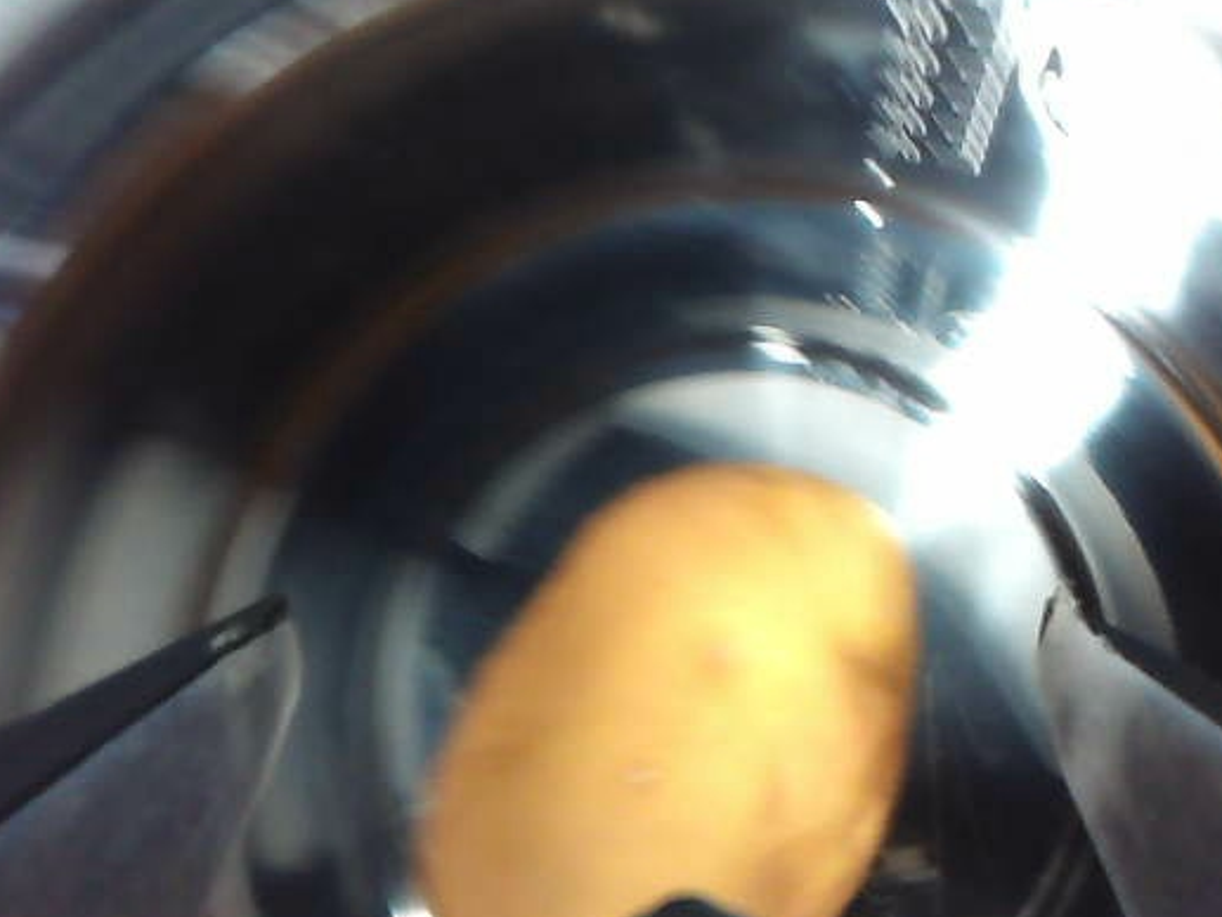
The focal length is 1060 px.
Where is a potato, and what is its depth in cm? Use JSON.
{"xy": [674, 729], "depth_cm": 12.8}
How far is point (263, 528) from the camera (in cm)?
16.6
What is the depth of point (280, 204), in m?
0.146
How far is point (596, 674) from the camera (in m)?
0.133
